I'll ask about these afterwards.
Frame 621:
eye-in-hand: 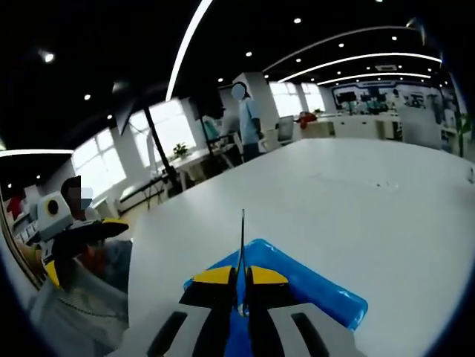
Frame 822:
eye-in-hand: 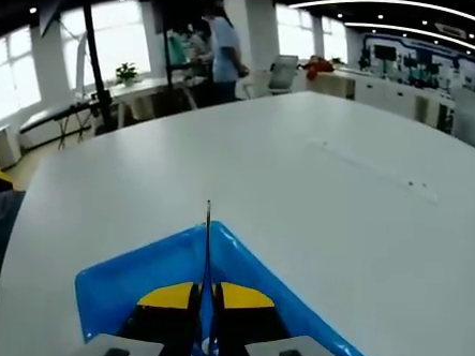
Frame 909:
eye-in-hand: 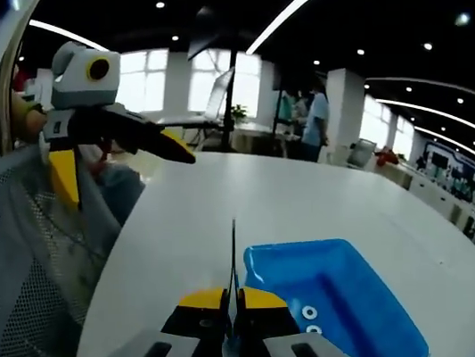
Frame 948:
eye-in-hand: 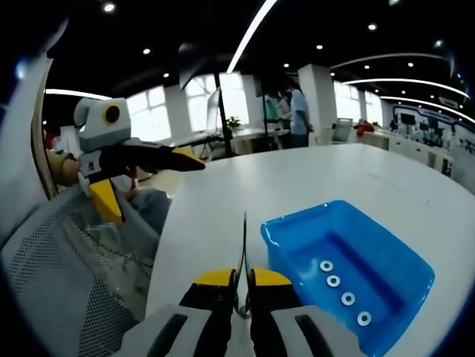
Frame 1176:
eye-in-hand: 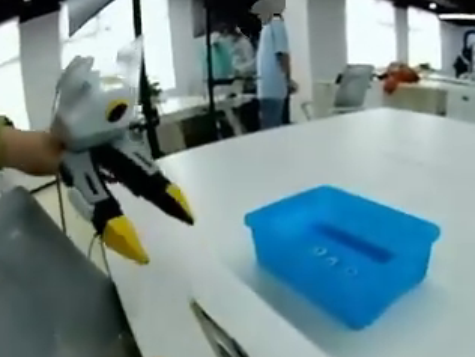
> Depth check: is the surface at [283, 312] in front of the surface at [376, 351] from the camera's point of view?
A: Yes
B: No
B: No
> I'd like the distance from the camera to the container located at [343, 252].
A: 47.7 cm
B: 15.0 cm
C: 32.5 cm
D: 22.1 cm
C: 32.5 cm
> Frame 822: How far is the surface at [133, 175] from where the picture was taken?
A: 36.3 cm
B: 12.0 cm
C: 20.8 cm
A: 36.3 cm
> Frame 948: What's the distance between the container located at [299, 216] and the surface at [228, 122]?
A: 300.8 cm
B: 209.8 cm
A: 300.8 cm
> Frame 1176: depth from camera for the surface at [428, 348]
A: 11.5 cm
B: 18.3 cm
B: 18.3 cm
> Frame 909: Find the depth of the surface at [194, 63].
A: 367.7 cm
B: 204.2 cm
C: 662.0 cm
A: 367.7 cm
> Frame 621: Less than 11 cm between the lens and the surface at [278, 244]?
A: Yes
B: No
B: No
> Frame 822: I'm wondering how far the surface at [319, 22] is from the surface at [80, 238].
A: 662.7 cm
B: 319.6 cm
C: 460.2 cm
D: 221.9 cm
A: 662.7 cm
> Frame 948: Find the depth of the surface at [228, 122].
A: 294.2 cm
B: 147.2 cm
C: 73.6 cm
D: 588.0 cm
A: 294.2 cm
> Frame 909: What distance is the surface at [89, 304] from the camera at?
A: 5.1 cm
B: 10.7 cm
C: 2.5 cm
B: 10.7 cm
